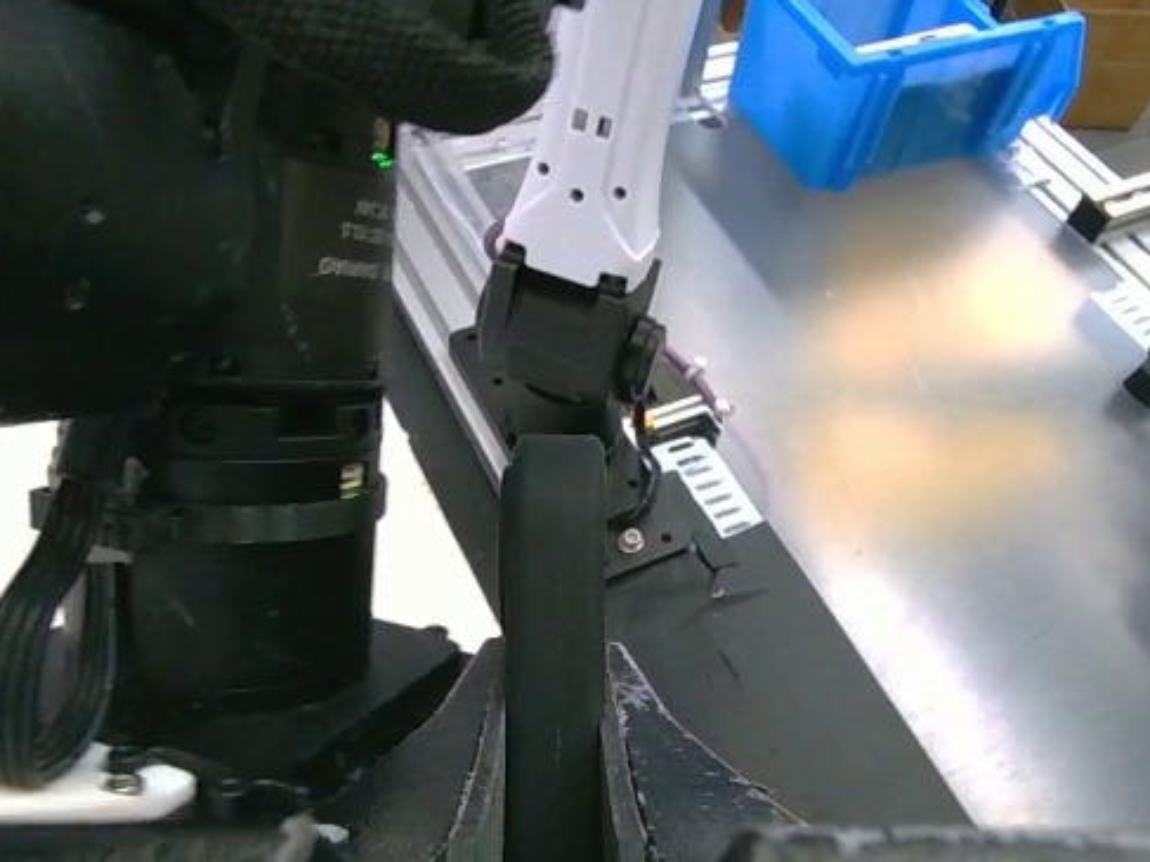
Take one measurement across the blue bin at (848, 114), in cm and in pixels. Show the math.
Actual size ≈ 27.3 cm
Edges: (733, 81), (1077, 81)
Size in pixels = 1077 - 733 = 344 px
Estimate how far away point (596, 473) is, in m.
0.118
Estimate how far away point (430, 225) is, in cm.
64.9
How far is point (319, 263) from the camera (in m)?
0.146
